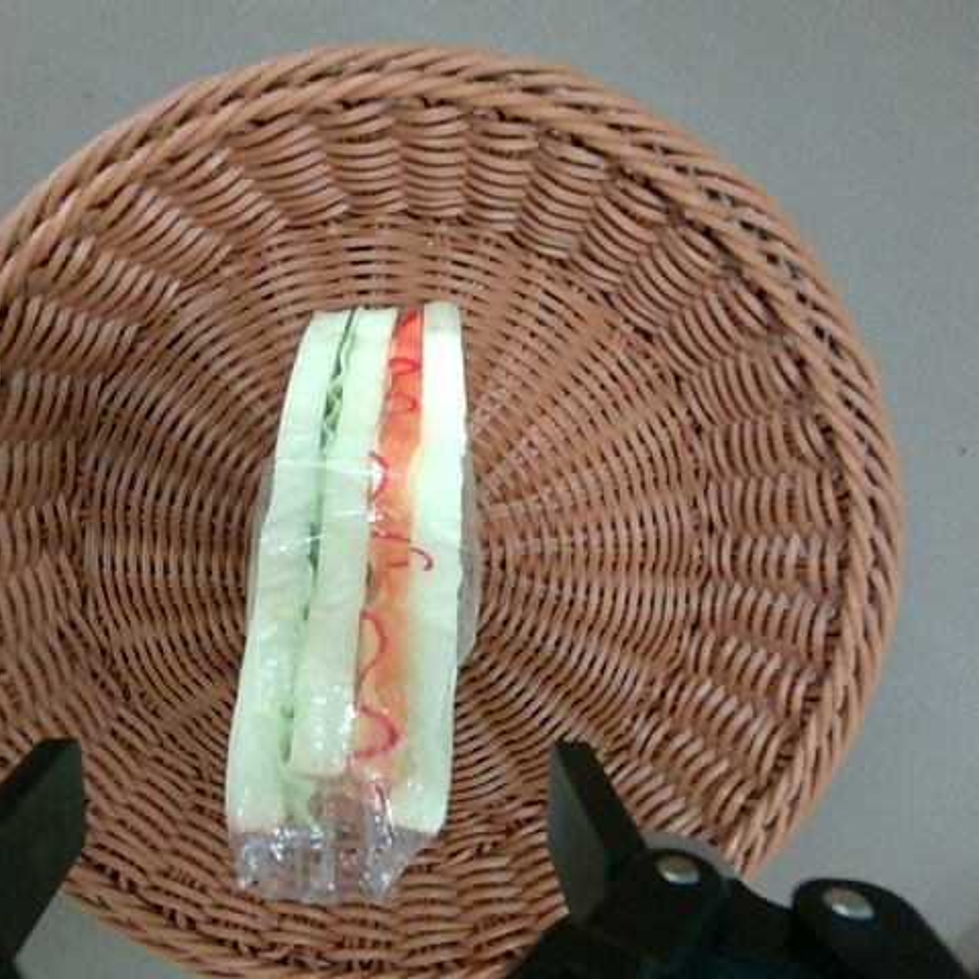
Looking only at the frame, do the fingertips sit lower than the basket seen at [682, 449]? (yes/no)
Yes.
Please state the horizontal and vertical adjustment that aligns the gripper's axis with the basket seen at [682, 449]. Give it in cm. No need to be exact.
Right: 11 centimeters and up: 5 centimeters.
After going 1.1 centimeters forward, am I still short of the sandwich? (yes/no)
Yes.
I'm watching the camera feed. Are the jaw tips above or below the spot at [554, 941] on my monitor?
Above.
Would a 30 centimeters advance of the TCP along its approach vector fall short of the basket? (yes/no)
No.
